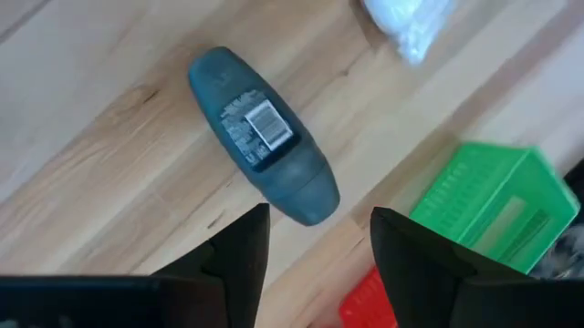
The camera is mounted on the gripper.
- Suppose the green tray seen at x=517, y=210 and a cup placed at the exact middle of the image trade positions. Which way does the cup travel, right or left?
- Right.
- For someone facing the lens head-on, which arm, right or left, would have to reach across their body to touch the green tray seen at x=517, y=210?
- Right.
- Someone who gets it right says the white soft packet seen at x=411, y=19 is on which side of the gripper in the camera view, right or left?
- Right.
